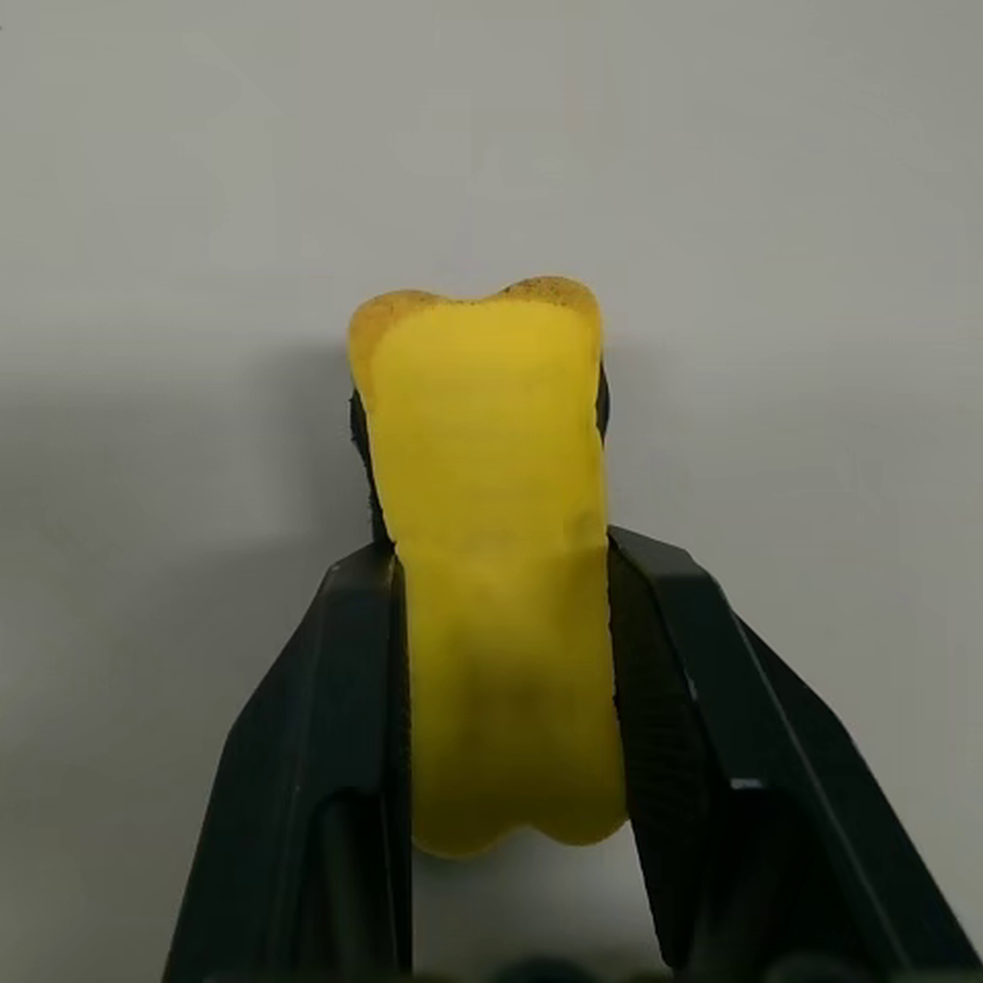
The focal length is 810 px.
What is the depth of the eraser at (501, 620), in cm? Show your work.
Actual span ~ 6.3 cm
Opposite edges: (471, 299), (521, 825)
Apparent span = sqrt((521 - 471)**2 + (825 - 299)**2) = 528 px
Depth = focal length * actual span / apparent span = 810 * 6.3 / 528 = 9.7 cm
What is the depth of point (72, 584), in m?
0.12
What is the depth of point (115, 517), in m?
0.12
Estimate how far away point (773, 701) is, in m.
0.07
